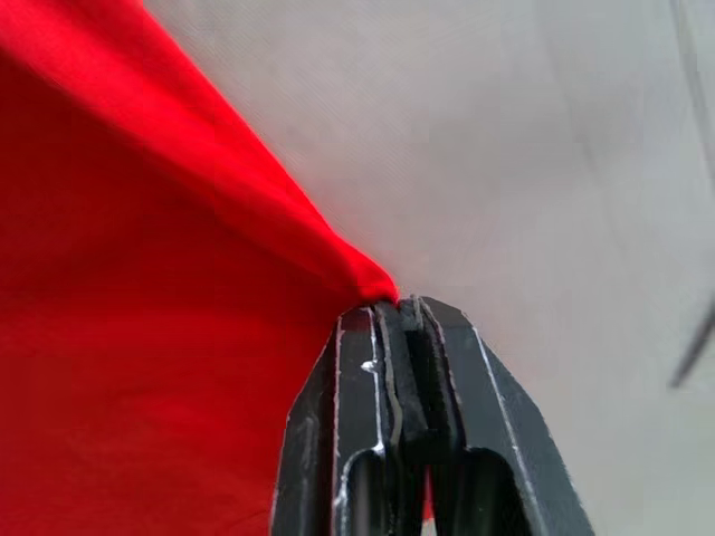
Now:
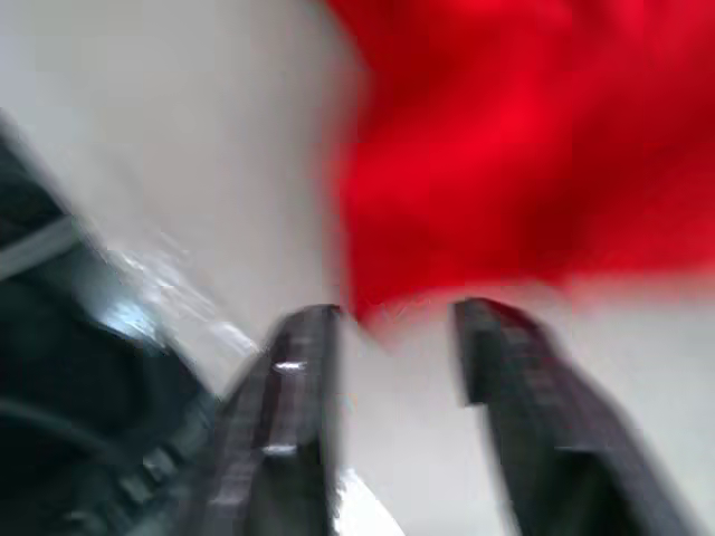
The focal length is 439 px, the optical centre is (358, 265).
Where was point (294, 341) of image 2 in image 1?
on the gripper
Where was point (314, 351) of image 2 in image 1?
on the gripper
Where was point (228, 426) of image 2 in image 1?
on the gripper
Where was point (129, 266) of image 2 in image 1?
out of view
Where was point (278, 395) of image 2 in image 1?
on the gripper
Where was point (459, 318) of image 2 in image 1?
on the gripper
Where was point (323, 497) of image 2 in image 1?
on the gripper
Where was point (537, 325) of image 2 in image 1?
on the gripper
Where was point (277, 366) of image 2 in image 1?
on the gripper
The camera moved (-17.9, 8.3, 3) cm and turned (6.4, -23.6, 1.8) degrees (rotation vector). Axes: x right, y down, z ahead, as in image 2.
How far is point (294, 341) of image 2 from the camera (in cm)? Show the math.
Same point in image 1: it moves with the camera, so can't triangulate
Depth ≈ 7.5 cm
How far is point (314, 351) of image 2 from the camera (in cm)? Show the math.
Same point in image 1: it moves with the camera, so can't triangulate
Depth ≈ 7.2 cm
